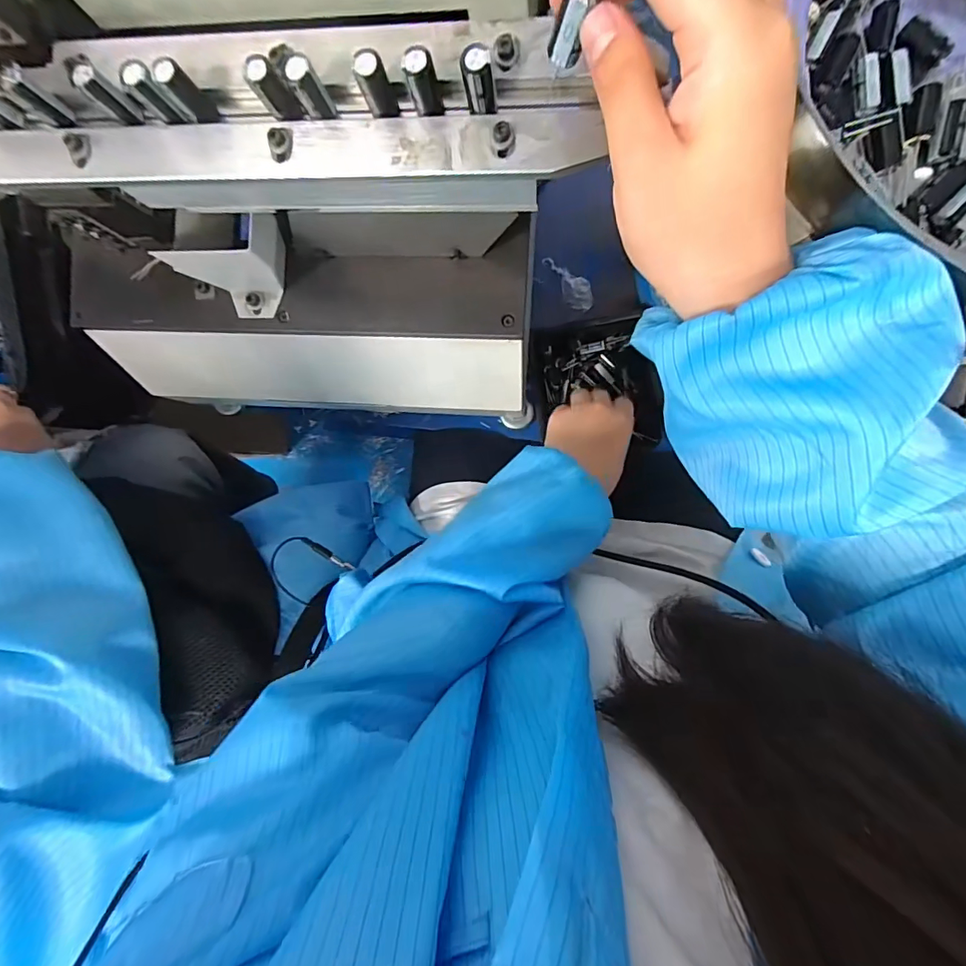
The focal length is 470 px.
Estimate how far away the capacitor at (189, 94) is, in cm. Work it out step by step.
Opposite edges: (152, 62), (212, 123)
Physical size ≈ 3.8 cm
Apparent size = √((212 − 152)² + (123 − 62)²) = 86 px
Depth = focal length × physical size / apparent size = 470 × 3.8 / 86 = 20.8 cm
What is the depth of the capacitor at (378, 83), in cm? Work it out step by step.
Opposite edges: (361, 49), (388, 118)
Physical size ≈ 3.2 cm
Apparent size = √((388 − 361)² + (118 − 49)²) = 74 px
Depth = focal length × physical size / apparent size = 470 × 3.2 / 74 = 20.3 cm
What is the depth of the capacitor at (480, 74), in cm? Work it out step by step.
Opposite edges: (473, 43), (483, 114)
Physical size ≈ 3.0 cm
Apparent size = √((483 − 473)² + (114 − 43)²) = 72 px
Depth = focal length × physical size / apparent size = 470 × 3.0 / 72 = 19.6 cm
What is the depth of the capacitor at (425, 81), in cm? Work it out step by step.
Opposite edges: (412, 46), (431, 116)
Physical size ≈ 3.1 cm
Apparent size = √((431 − 412)² + (116 − 46)²) = 73 px
Depth = focal length × physical size / apparent size = 470 × 3.1 / 73 = 20.0 cm
